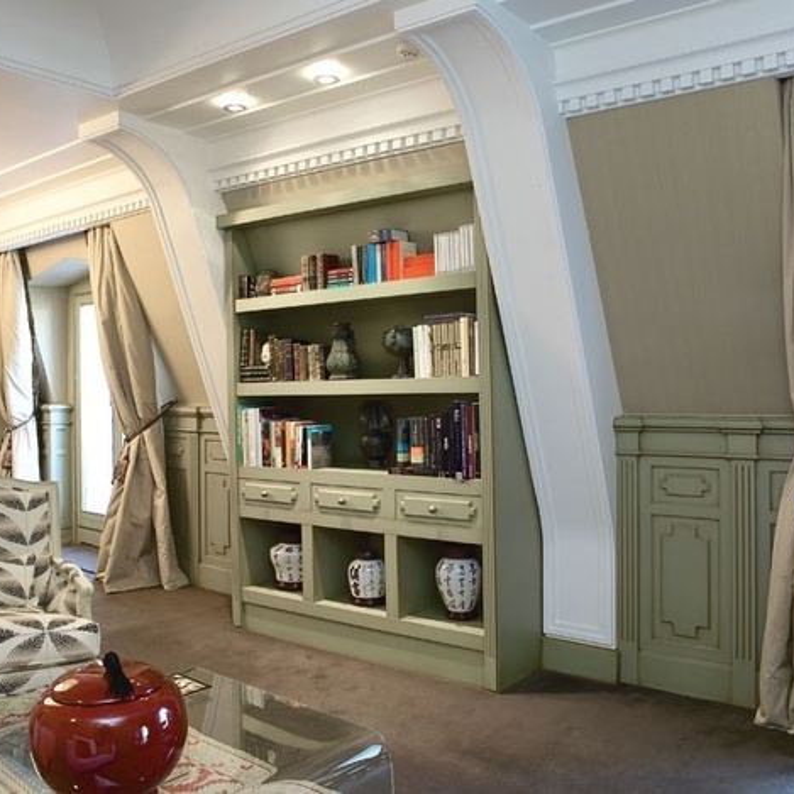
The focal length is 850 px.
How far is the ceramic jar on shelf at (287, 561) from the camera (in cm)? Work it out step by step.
Edge pixels: (287, 532), (291, 591)
Real size ≈ 27.8 cm
Size in pixels = √((291 − 287)² + (591 − 532)²) = 59 px
Distance = focal length × real size ÷ size in pixels = 850 × 27.8 ÷ 59 = 400.5 cm
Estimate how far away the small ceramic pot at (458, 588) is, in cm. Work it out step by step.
Edge pixels: (458, 547), (458, 620)
Real size ≈ 29.5 cm
Size in pixels = 620 − 547 = 73 px
Distance = focal length × real size ÷ size in pixels = 850 × 29.5 ÷ 73 = 343.5 cm
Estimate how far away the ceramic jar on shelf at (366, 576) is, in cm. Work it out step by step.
Edge pixels: (366, 551), (366, 606)
Real size ≈ 23.9 cm
Size in pixels = 606 − 551 = 55 px
Distance = focal length × real size ÷ size in pixels = 850 × 23.9 ÷ 55 = 369.4 cm
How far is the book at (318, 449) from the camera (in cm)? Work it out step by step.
Edge pixels: (318, 424), (318, 468)
Real size ≈ 20.3 cm
Size in pixels = 468 − 424 = 44 px
Distance = focal length × real size ÷ size in pixels = 850 × 20.3 ÷ 44 = 392.2 cm
